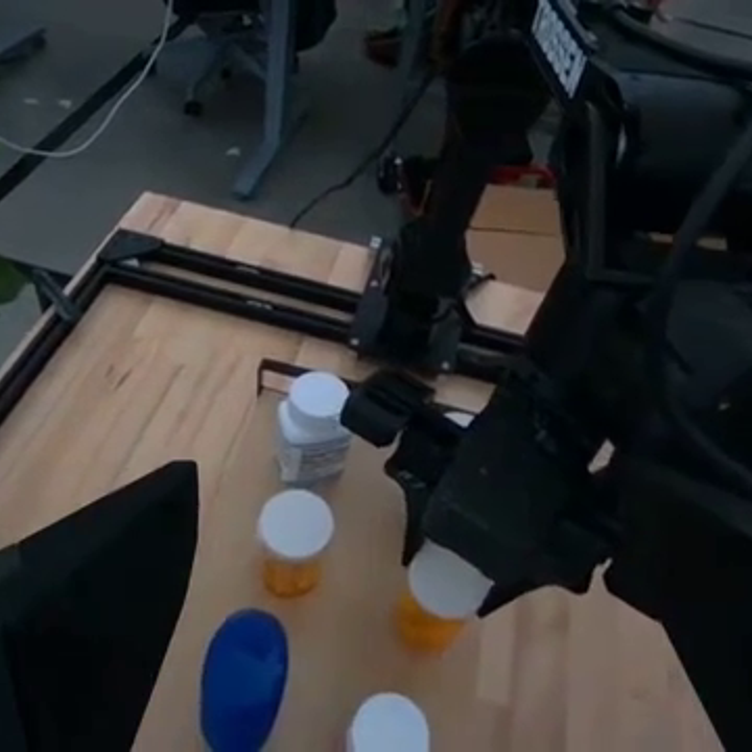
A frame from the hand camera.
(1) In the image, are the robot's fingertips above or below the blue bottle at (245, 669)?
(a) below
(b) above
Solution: b
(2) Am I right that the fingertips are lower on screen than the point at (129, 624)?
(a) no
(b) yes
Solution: a
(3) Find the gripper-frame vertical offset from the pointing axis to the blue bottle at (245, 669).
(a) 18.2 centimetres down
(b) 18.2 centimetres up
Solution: a
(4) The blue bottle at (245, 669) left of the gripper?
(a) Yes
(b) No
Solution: a
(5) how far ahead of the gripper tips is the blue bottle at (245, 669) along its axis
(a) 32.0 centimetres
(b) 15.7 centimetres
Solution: b
